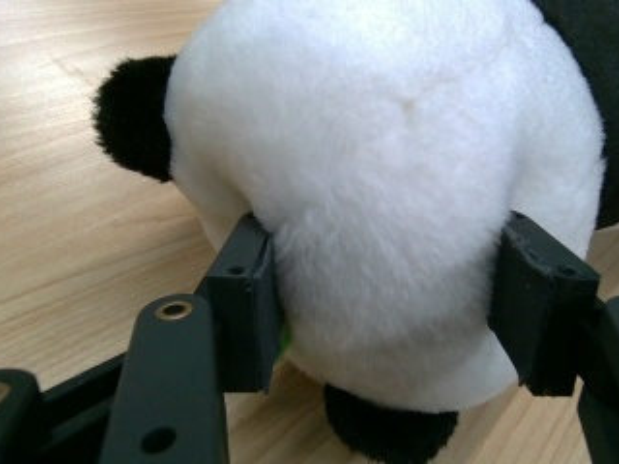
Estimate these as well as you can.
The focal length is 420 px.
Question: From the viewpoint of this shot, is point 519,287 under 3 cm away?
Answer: No.

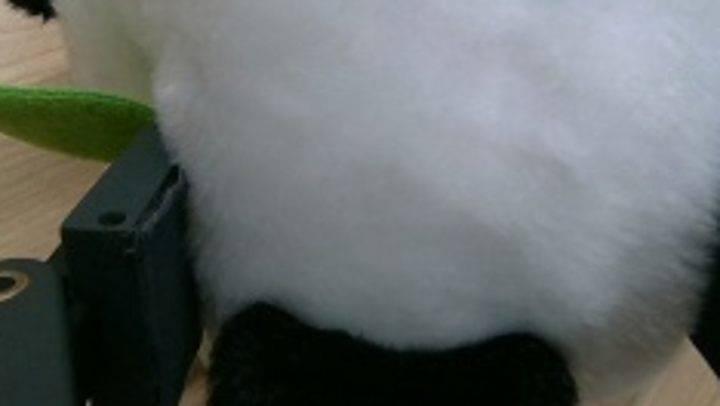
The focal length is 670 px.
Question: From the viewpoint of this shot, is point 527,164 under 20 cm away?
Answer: Yes.

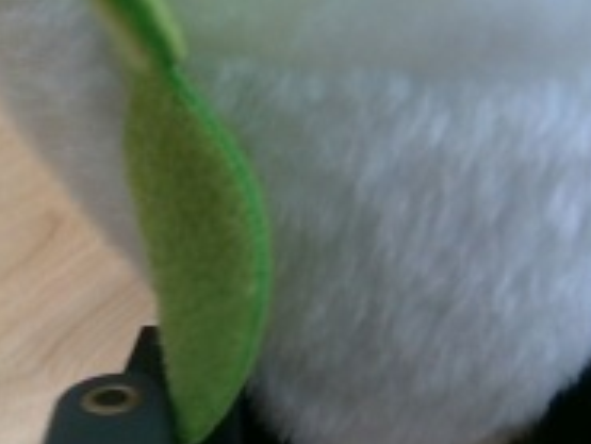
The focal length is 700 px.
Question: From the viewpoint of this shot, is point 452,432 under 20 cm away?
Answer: Yes.

